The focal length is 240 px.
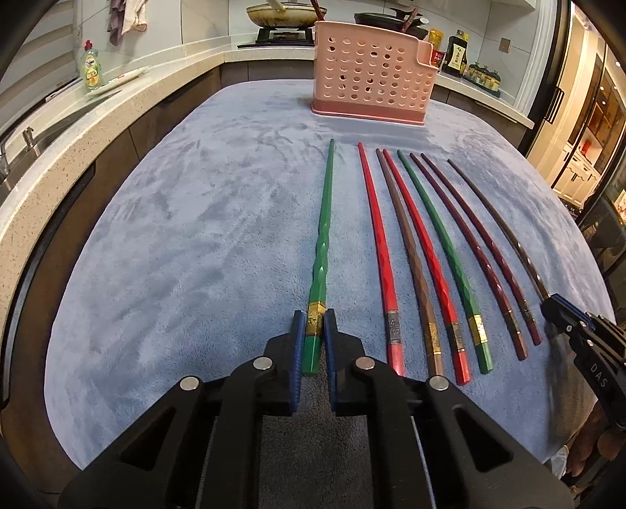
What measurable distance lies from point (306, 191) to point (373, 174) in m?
0.071

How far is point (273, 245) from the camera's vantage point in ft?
0.525

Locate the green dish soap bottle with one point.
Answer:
(92, 65)

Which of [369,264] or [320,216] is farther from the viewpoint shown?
[320,216]

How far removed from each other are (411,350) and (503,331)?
0.080m

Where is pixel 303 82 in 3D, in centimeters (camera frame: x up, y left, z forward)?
(38.2, 2.2, 43.7)

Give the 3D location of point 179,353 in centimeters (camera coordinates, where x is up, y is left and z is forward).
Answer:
(-5.6, 7.5, 11.1)

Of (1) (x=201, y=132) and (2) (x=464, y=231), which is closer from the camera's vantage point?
(2) (x=464, y=231)

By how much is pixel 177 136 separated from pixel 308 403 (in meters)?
0.335

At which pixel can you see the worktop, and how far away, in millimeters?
[176, 235], 160 millimeters

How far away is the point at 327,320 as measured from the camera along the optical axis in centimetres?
11.0

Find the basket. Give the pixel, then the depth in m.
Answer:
[372,78], 0.263 m

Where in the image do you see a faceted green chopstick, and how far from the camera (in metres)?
[322, 251], 0.158 metres

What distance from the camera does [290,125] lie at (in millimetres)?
275

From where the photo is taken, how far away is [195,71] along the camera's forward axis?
38.8 cm

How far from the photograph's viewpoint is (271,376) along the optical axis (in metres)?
0.073

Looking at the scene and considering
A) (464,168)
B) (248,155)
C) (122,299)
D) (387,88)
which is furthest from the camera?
(387,88)

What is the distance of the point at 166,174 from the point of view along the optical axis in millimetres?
207

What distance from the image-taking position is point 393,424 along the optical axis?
0.155ft

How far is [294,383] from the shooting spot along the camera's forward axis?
70 mm

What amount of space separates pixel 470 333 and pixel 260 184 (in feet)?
0.653
